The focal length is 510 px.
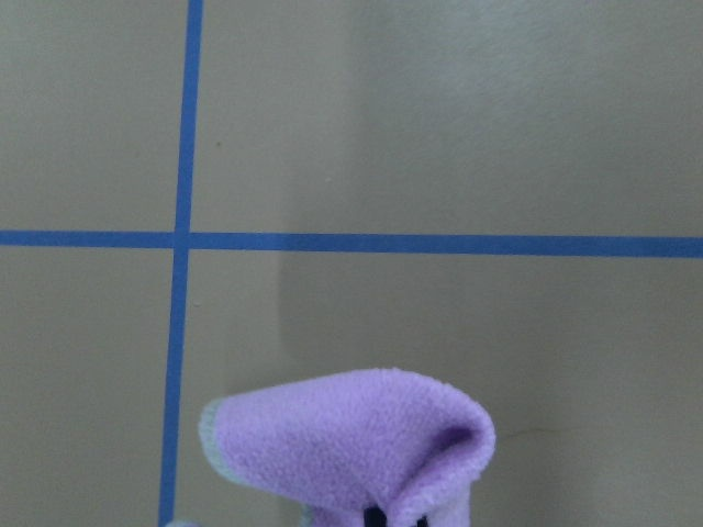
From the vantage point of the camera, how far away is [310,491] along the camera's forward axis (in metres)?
0.162

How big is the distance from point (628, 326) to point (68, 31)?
373 mm

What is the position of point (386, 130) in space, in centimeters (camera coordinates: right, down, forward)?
(1.8, -7.2, 27.7)

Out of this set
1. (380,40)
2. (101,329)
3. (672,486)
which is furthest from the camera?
(101,329)

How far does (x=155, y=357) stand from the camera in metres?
0.302

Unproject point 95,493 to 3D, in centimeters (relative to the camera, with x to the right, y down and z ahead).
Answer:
(-15.6, 14.1, 30.7)

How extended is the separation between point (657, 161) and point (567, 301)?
0.264 feet

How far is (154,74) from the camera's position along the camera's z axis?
31.0 cm

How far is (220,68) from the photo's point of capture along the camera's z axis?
30.1cm

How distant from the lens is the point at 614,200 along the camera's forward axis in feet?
0.822

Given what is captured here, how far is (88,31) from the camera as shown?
0.322 meters

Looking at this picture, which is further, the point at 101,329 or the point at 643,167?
the point at 101,329

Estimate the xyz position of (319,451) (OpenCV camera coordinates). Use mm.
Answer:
(-11, 60, 160)

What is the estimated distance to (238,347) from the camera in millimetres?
291

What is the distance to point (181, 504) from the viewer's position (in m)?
0.295

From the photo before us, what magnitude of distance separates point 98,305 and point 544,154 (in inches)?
10.71

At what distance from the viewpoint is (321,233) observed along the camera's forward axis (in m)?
0.283

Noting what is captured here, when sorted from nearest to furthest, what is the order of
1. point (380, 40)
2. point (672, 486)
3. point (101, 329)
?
1. point (672, 486)
2. point (380, 40)
3. point (101, 329)

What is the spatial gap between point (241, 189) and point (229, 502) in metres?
0.179

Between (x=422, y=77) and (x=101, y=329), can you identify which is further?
(x=101, y=329)

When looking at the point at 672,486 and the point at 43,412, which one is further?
the point at 43,412

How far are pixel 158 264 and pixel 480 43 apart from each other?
22.1cm

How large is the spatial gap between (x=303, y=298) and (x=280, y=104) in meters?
0.112
